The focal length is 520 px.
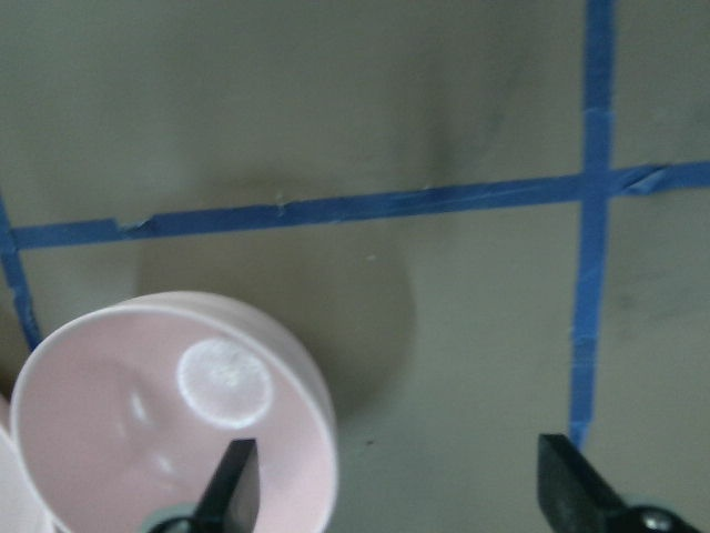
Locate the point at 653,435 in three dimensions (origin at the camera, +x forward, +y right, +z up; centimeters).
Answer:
(21.8, 12.6, -7.1)

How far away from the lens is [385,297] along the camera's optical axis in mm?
211

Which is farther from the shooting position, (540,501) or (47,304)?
(47,304)

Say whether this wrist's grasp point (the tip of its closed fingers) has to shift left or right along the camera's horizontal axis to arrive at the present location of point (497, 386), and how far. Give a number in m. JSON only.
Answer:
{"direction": "right", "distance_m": 0.048}

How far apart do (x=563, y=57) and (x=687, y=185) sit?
65 mm

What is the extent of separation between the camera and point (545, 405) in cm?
21.9

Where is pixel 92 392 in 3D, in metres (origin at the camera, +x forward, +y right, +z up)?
(0.209, -0.107, -0.051)

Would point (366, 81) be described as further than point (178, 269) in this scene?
No

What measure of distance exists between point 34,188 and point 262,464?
154mm

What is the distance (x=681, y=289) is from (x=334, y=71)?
0.506 ft

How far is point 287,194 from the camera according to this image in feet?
0.660

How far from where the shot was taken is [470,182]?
19.2 cm

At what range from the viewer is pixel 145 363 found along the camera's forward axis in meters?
0.223

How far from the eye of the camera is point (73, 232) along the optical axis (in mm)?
217

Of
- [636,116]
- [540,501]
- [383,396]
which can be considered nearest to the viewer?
[540,501]

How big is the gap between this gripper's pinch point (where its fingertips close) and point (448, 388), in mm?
67

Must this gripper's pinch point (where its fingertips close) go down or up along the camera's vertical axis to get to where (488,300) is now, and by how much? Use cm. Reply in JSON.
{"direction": "up", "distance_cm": 4.5}

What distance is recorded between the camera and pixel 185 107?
195 mm

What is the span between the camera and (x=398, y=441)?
23.3cm

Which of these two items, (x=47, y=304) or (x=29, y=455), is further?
(x=47, y=304)

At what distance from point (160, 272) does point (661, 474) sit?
0.768 ft

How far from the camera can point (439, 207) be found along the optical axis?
19.6 centimetres

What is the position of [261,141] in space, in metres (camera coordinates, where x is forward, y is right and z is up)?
(0.196, -0.036, 0.048)

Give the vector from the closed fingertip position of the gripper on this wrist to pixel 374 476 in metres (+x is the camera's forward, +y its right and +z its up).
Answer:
(0.080, -0.004, -0.040)

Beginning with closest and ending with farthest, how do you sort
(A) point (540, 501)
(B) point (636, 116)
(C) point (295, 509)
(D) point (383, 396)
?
(A) point (540, 501)
(B) point (636, 116)
(C) point (295, 509)
(D) point (383, 396)

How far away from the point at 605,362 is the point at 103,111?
22.2 cm

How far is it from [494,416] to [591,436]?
43 mm
